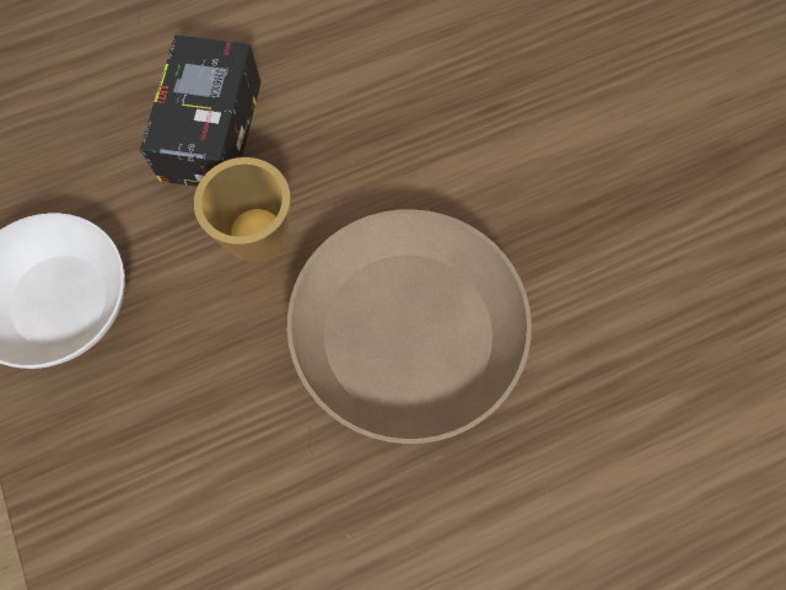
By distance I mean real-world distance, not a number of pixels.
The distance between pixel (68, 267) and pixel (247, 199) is 12.2cm.
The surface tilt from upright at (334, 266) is 33°.
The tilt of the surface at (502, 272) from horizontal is 64°.
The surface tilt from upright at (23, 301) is 90°.
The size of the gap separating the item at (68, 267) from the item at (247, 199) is 5.5cm.
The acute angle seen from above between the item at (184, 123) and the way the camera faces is 8°.
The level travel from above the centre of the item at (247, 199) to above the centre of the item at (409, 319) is 12.0cm.
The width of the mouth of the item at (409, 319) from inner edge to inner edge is 13.6cm.
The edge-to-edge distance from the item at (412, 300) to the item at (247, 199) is 2.3cm.
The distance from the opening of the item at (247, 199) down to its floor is 4.5cm.
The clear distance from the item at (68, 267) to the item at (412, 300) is 10.1cm.
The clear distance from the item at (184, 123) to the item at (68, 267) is 5.1cm.
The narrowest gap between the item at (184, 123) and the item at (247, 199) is 0.7cm.
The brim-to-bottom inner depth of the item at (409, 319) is 2.7cm.
